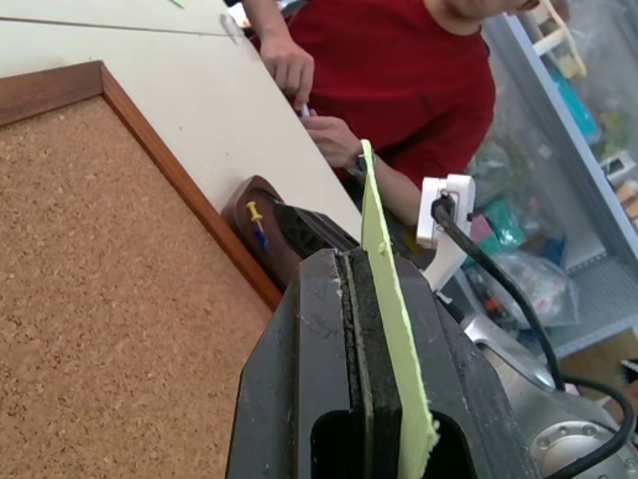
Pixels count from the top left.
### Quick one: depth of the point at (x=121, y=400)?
Somewhere near 17.1cm.

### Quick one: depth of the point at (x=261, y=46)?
Somewhere near 72.8cm.

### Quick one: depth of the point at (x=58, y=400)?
Somewhere near 15.1cm.

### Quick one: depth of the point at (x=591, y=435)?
Somewhere near 23.4cm.

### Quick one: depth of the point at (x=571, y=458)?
Somewhere near 23.2cm.

